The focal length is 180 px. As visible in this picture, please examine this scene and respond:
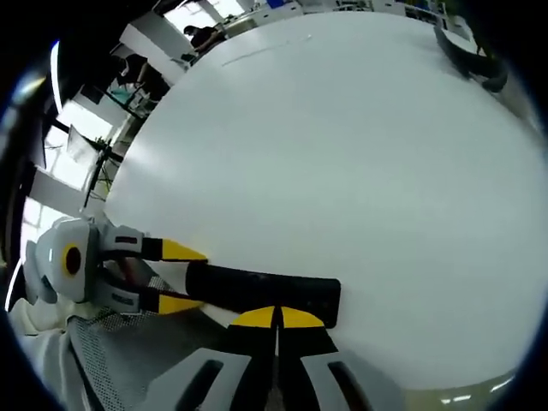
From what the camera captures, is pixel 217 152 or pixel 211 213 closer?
pixel 211 213

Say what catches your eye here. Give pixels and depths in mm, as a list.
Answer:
- remote (265, 289): 130 mm
- table (342, 154): 152 mm

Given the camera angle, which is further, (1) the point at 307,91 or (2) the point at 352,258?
(1) the point at 307,91

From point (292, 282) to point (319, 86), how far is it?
0.242 meters

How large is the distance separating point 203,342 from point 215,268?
89mm

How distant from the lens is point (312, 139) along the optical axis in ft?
0.559

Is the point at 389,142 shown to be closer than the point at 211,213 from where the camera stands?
Yes

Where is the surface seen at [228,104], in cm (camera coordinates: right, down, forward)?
(-8.4, -20.7, 26.6)

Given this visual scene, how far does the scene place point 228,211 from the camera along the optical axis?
0.615ft

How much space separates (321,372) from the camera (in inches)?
1.84

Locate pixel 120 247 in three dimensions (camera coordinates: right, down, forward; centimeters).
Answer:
(-14.9, 2.5, 12.5)

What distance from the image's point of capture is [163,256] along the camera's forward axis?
0.146m

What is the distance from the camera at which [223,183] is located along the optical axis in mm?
203

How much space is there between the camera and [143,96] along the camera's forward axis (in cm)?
133.9

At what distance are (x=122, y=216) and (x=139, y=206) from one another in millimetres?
125

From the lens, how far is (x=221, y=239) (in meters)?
0.181

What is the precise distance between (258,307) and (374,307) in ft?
0.292

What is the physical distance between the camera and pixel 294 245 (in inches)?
5.83
